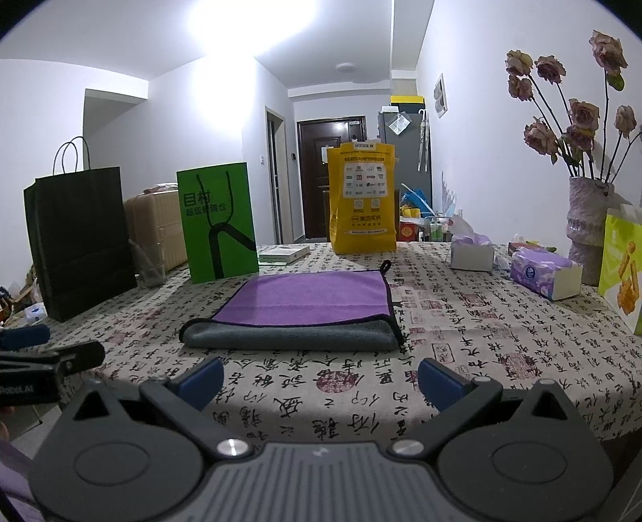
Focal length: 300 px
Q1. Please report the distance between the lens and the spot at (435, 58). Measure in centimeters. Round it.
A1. I'd estimate 193 cm.

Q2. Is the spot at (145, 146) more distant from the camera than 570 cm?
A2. No.

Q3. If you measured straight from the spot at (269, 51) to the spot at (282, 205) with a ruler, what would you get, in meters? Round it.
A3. approx 2.27 m

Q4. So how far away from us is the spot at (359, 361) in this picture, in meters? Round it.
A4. That's 0.33 m.

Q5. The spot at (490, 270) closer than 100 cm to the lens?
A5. Yes.

